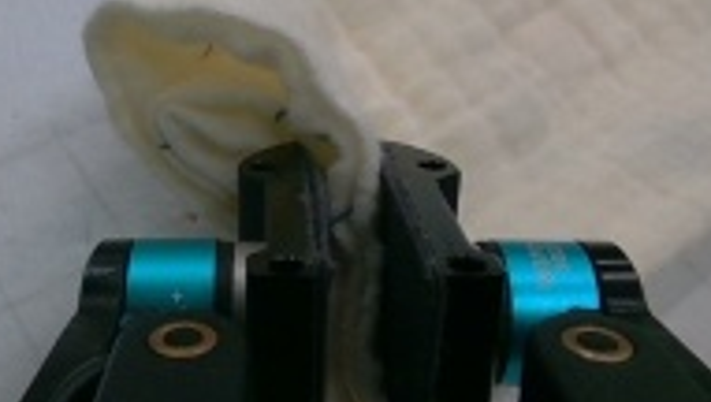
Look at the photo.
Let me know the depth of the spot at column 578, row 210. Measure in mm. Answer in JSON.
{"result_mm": 125}

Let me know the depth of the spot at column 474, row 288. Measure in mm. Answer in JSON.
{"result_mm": 78}

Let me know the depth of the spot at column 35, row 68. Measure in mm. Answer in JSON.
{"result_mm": 138}

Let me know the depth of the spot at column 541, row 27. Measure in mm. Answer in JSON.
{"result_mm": 150}

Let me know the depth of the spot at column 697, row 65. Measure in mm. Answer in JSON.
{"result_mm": 158}

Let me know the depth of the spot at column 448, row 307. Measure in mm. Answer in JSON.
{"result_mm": 78}

